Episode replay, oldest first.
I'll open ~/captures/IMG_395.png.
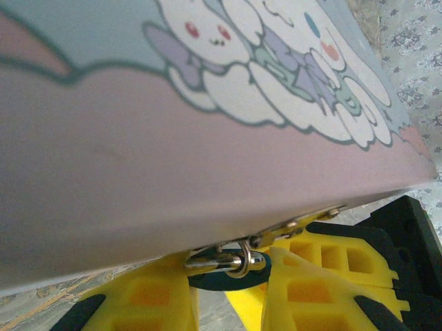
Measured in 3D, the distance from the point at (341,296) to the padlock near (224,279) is 4 cm.
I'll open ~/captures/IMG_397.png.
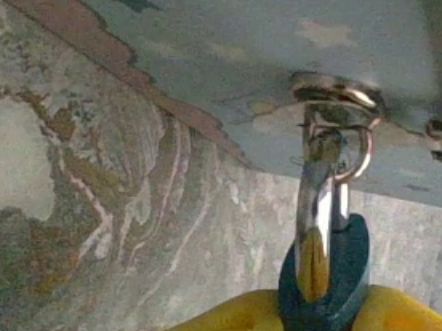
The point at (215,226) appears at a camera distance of 16 cm.
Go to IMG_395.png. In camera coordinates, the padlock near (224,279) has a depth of 9 cm.
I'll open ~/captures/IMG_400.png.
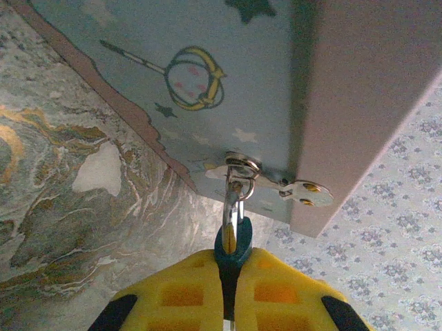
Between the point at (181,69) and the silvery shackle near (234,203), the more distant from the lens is the silvery shackle near (234,203).
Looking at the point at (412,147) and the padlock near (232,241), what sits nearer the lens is the padlock near (232,241).
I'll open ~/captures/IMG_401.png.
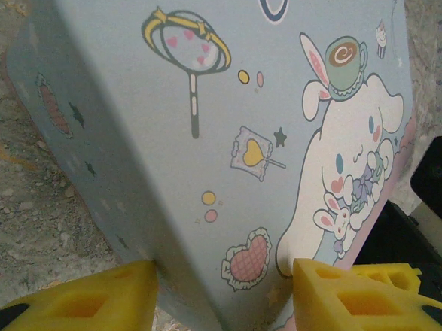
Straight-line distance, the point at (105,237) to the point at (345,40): 12 cm.
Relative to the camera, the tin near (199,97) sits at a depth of 6 cm.
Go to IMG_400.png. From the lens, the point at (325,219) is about 12 cm away.
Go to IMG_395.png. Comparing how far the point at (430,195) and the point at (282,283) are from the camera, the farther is the point at (430,195).
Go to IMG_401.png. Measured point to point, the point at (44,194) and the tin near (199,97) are 8 cm apart.
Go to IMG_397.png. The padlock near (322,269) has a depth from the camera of 8 cm.
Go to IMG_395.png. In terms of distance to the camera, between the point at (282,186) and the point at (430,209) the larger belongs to the point at (430,209).
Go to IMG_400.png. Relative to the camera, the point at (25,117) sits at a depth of 6 cm.
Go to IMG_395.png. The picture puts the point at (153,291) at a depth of 7 cm.
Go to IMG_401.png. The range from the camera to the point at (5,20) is 10 cm.
